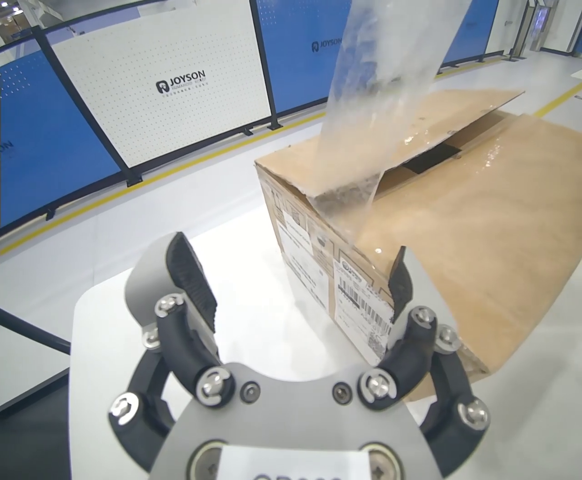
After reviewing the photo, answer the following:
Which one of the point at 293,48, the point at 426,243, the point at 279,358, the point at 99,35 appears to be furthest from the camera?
the point at 293,48

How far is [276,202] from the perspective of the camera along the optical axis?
0.726ft

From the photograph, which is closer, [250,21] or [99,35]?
[99,35]

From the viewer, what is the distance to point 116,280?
35.4 centimetres

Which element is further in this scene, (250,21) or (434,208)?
(250,21)

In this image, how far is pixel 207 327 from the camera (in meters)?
0.087

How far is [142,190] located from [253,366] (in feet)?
7.082

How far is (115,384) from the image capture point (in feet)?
0.809

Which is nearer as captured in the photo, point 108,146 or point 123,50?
point 123,50

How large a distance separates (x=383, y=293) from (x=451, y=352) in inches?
2.18

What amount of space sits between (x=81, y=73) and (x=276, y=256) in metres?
2.177

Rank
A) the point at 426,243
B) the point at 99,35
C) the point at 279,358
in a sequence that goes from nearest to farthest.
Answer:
1. the point at 426,243
2. the point at 279,358
3. the point at 99,35

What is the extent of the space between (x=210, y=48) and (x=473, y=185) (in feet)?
7.834

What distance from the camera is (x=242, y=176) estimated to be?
1.795 meters

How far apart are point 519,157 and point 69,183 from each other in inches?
103.21

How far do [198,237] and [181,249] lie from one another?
0.332m

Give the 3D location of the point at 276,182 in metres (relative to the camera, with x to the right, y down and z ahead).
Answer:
(-0.017, -0.052, 0.196)

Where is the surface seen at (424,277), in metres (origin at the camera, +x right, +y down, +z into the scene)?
(0.058, 0.017, 0.097)

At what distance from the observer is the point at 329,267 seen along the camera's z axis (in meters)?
0.186

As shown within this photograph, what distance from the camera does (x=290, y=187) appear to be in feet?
0.612

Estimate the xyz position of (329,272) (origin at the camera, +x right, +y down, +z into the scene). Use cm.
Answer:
(3.0, 2.9, 19.2)

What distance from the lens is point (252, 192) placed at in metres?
1.625

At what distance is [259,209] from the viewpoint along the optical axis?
0.426 metres
